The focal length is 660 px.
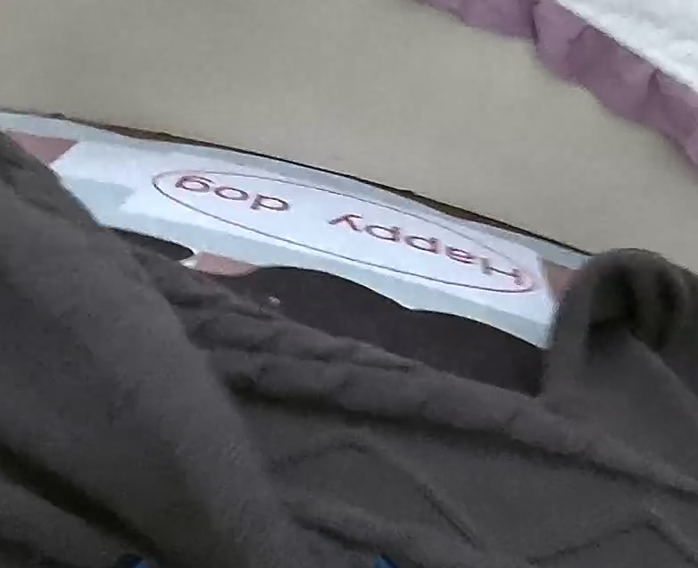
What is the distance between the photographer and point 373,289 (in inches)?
15.40

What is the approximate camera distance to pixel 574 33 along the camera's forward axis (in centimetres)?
43.5

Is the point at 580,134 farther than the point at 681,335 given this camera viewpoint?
Yes

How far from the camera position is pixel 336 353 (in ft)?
0.863

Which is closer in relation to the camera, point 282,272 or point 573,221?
point 282,272

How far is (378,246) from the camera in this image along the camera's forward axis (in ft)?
1.444

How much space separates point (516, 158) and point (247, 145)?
0.207 metres

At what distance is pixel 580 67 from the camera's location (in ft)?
1.471

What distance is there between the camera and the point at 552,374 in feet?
1.047

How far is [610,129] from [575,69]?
0.056 metres

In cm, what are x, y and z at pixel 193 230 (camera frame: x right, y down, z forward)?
(-9.4, -3.4, 40.0)

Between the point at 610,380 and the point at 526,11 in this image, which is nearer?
the point at 610,380

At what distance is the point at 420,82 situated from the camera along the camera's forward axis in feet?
1.569

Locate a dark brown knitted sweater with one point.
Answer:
(181, 424)

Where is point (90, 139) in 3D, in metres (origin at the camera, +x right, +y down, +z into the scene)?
(-0.197, -0.120, 0.489)

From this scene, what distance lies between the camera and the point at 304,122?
502 mm

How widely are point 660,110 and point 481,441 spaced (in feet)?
1.064

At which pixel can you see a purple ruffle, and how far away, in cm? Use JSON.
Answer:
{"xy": [578, 48], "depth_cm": 44.1}

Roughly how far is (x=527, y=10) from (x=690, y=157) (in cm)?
15.9
